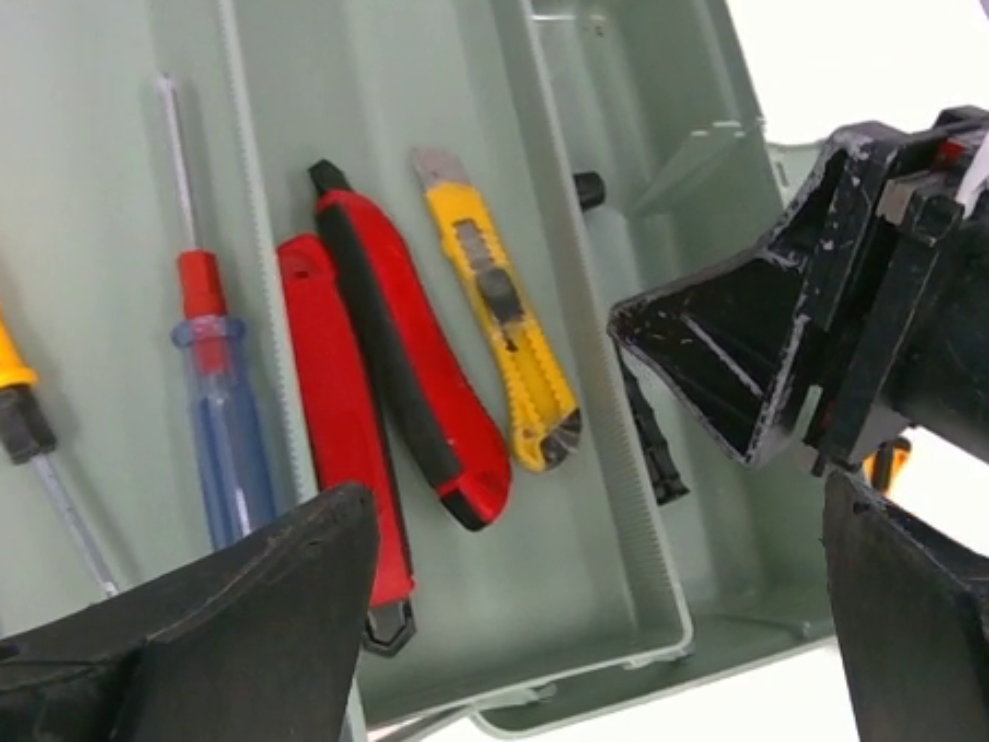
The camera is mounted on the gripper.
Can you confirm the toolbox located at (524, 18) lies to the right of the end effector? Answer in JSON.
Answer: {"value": false}
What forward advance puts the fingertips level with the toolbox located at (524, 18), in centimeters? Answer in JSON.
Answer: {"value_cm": 27.6}
